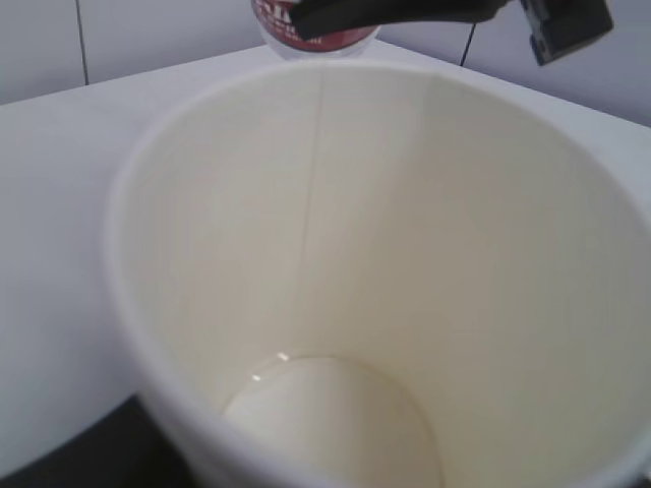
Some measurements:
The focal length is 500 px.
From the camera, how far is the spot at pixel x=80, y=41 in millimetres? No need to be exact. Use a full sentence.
The spot at pixel x=80, y=41 is at a depth of 377 mm.
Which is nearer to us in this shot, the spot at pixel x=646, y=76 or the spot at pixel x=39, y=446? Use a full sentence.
Looking at the spot at pixel x=646, y=76 and the spot at pixel x=39, y=446, what sits nearer the lens is the spot at pixel x=39, y=446.
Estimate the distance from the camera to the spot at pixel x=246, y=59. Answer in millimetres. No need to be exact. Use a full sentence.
The scene depth at the spot at pixel x=246, y=59 is 499 mm.
